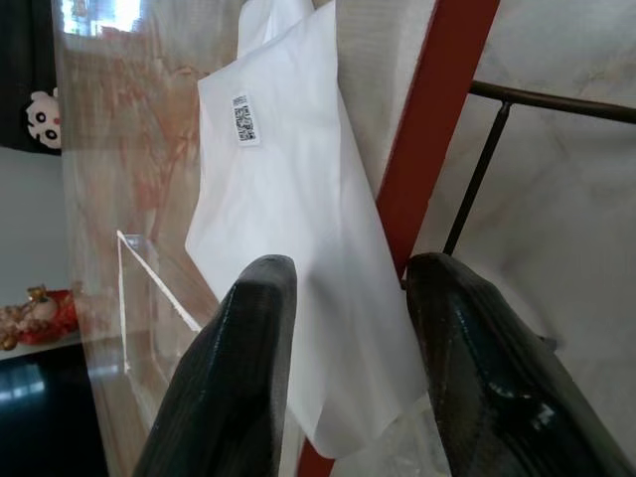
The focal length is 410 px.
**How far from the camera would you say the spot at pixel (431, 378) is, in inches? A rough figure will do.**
Its depth is about 3 in.

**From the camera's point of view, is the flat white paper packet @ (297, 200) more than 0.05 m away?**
yep

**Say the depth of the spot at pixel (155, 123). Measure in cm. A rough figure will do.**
About 24 cm from the camera.

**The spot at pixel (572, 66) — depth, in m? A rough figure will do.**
It's about 0.70 m away.

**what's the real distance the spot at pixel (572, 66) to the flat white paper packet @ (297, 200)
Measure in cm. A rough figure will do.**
My estimate is 78 cm.

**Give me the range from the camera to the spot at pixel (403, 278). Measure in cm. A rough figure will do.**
Close to 10 cm.

